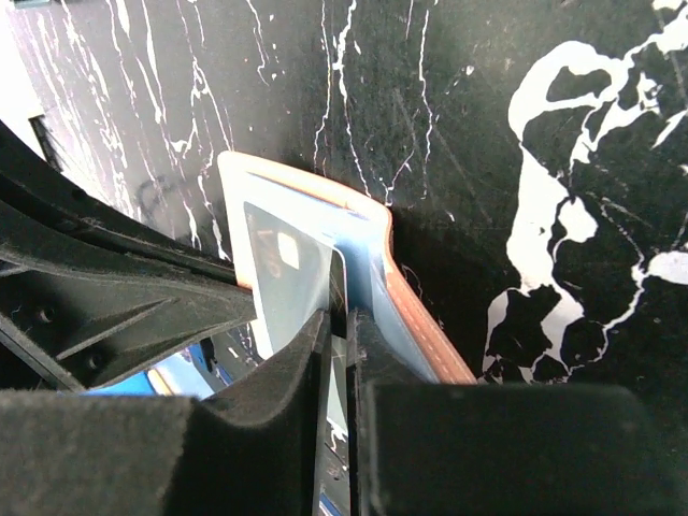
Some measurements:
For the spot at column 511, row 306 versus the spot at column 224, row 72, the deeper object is the spot at column 224, row 72.
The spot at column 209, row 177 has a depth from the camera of 22.2 centimeters.
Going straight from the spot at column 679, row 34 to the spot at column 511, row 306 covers 6.2 centimeters.
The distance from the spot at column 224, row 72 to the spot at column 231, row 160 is 3.3 centimeters.
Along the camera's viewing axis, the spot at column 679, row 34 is 6.3 centimeters out.
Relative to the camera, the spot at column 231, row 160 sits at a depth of 18.5 centimeters.
